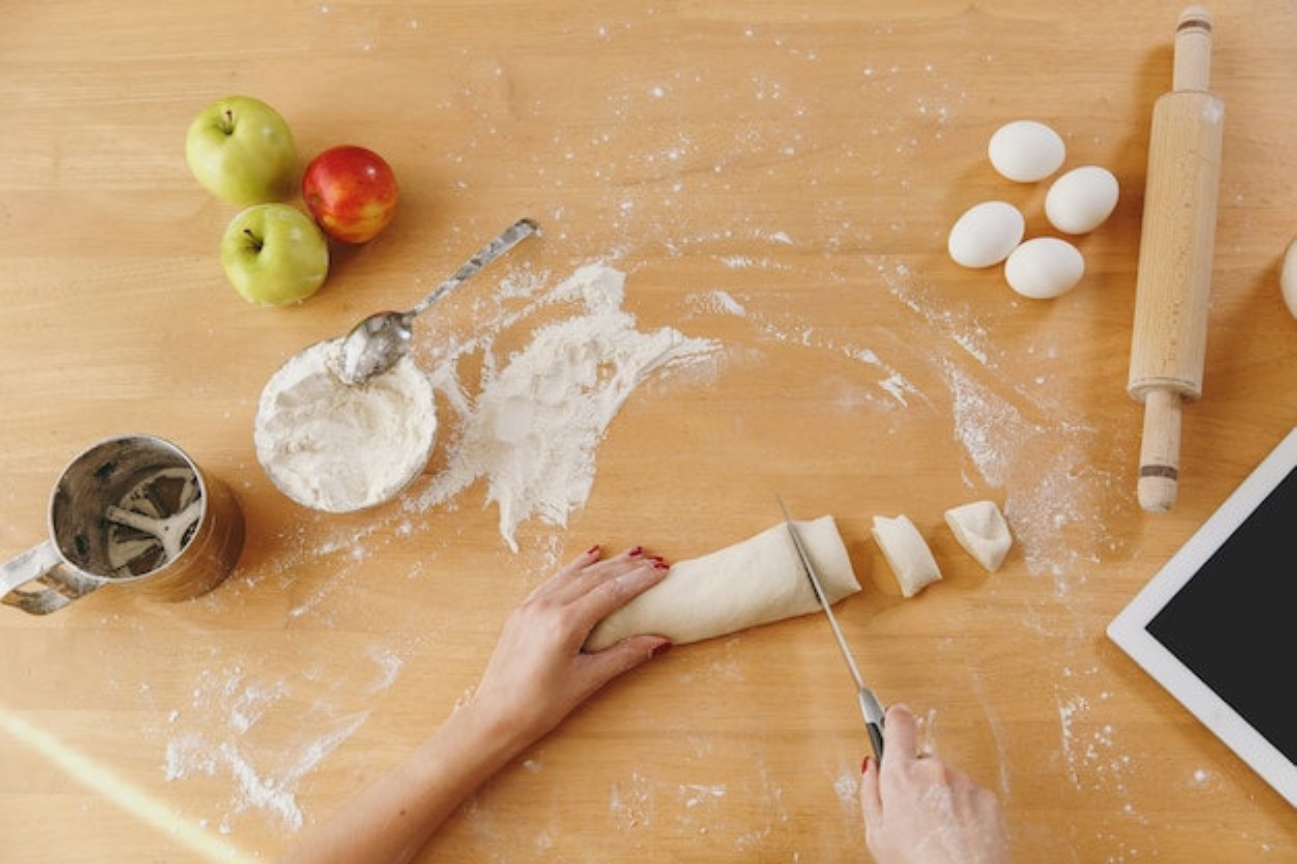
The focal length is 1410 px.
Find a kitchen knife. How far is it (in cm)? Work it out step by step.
Pixel: (842, 643)
Edge pixels: (777, 496), (881, 759)
Size in the image = √((881 - 777)² + (759 - 496)²) = 283 px
Actual size ≈ 17.9 cm
Depth = focal length × actual size / size in the image = 1410 × 17.9 / 283 = 89.2 cm
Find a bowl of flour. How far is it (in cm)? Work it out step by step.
Pixel: (344, 432)
Edge pixels: (253, 434), (436, 432)
Size in the image = √((436 - 253)² + (434 - 432)²) = 183 px
Actual size ≈ 12.8 cm
Depth = focal length × actual size / size in the image = 1410 × 12.8 / 183 = 98.6 cm
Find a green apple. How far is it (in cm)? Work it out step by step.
Pixel: (241, 152)
Edge pixels: (195, 117), (293, 189)
Size in the image = √((293 - 195)² + (189 - 117)²) = 122 px
Actual size ≈ 8.8 cm
Depth = focal length × actual size / size in the image = 1410 × 8.8 / 122 = 101.7 cm
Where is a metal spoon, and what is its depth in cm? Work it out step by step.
Pixel: (398, 326)
Edge pixels: (338, 376), (531, 220)
Size in the image = √((531 - 338)² + (376 - 220)²) = 248 px
Actual size ≈ 17.2 cm
Depth = focal length × actual size / size in the image = 1410 × 17.2 / 248 = 97.8 cm
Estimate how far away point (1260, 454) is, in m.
0.98
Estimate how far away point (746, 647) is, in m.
0.98
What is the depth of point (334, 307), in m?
1.04
